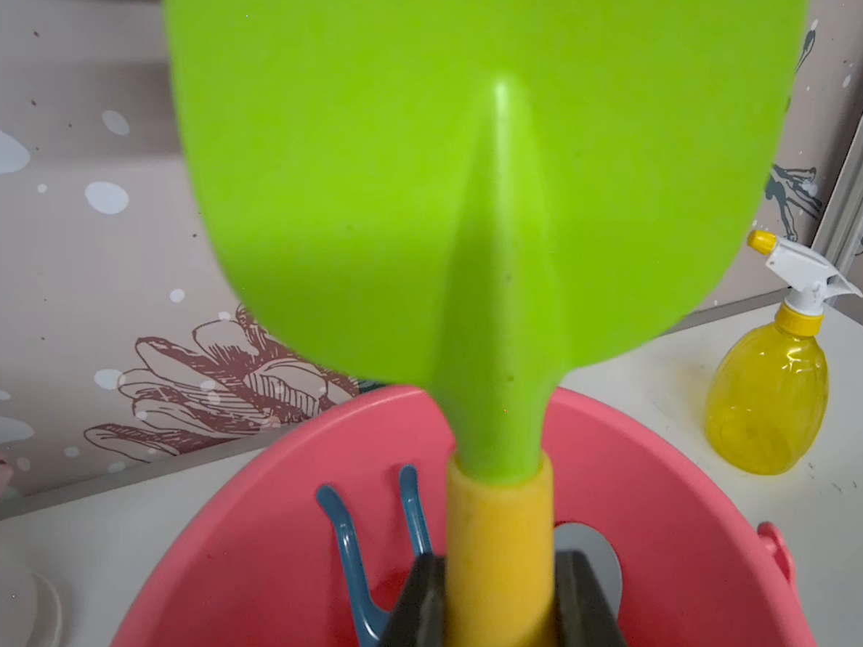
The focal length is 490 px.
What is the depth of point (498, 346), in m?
0.064
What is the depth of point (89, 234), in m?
0.353
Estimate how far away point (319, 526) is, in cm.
21.1
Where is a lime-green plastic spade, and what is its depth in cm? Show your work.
Location: (487, 64)
Edge pixels: (192, 177), (765, 177)
Size in pixels = 765 - 192 = 573 px
True size: about 6.9 cm
Depth = focal length * true size / size in pixels = 490 * 6.9 / 573 = 5.9 cm
